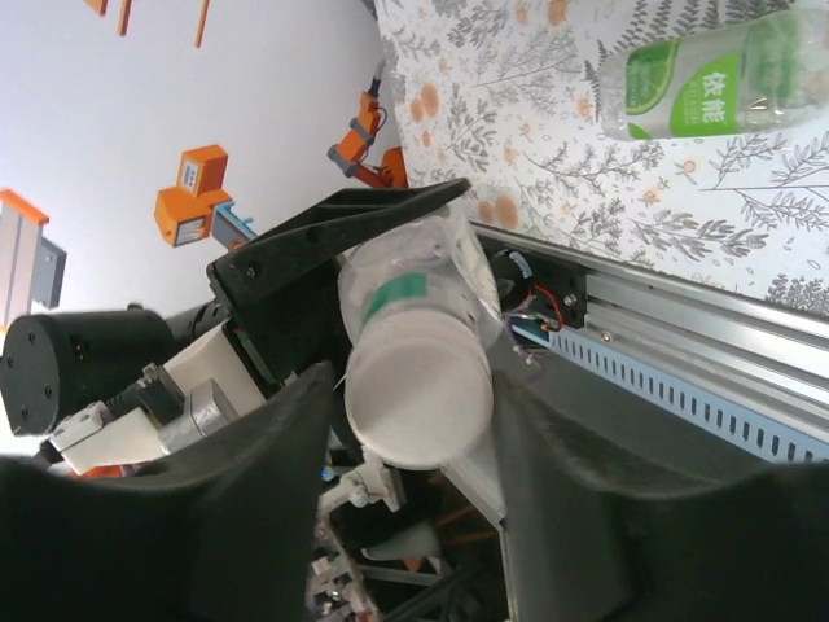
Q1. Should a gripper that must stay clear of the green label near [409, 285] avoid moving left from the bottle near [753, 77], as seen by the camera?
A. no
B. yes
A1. B. yes

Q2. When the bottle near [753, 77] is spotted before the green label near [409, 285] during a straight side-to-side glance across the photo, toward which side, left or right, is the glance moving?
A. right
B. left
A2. B. left

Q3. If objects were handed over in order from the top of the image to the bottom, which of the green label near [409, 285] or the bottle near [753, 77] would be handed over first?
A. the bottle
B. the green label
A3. A. the bottle

